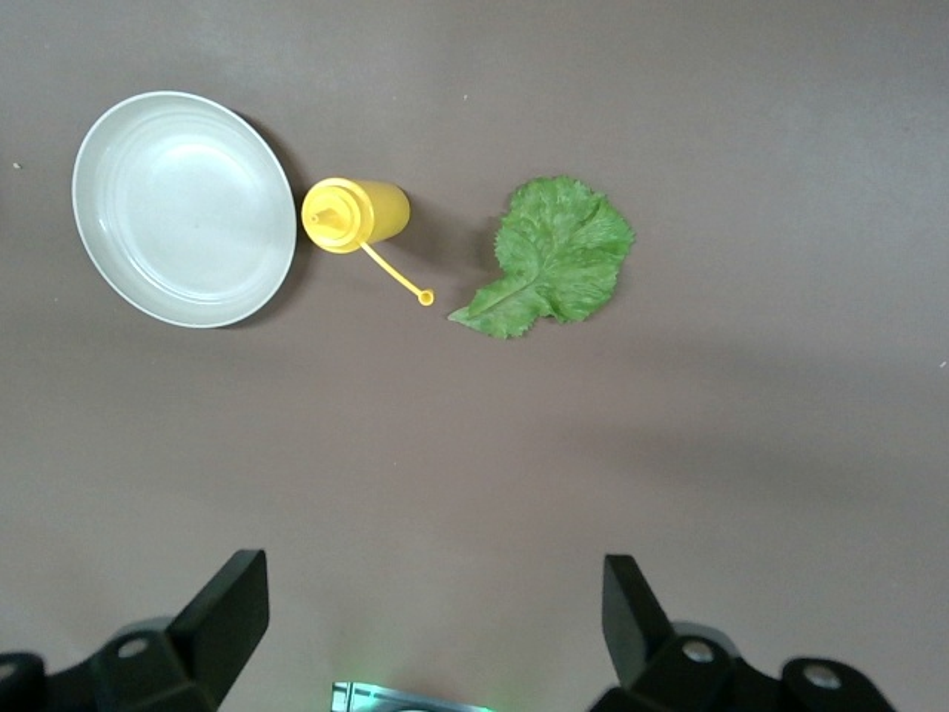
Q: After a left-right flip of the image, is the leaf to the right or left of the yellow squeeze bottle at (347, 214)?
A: Left
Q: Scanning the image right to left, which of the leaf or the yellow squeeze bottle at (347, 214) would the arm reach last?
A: The yellow squeeze bottle
